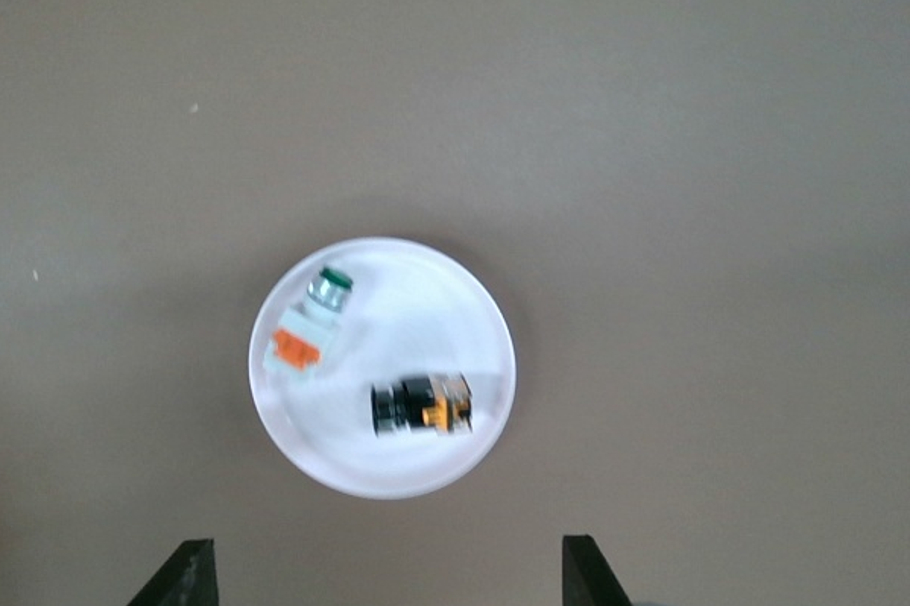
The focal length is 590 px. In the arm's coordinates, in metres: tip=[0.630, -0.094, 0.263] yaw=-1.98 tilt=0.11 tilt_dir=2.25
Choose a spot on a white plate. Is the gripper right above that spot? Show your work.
White plate: at (418, 316)
Where the gripper would land: (425, 341)
Offset right in the image: about -0.004 m
Offset up in the image: about 0.018 m
Image right, in the arm's axes = (cos(yaw), sin(yaw)) = (cos(-1.98), sin(-1.98)) = (-0.398, -0.917)
Image up, in the arm's axes = (-sin(yaw), cos(yaw)) = (0.917, -0.398)
Move = offset right * image right + offset up * image up = -0.004 * (-0.398, -0.917) + 0.018 * (0.917, -0.398) = (0.018, -0.003) m
Goal = tip + move = (0.630, -0.094) + (0.018, -0.003) = (0.648, -0.097) m
Distance to move = sqrt(0.018^2 + (-0.003)^2) = 0.018 m
Lined up (within 0.02 m)? 0.018 < 0.02, so yes
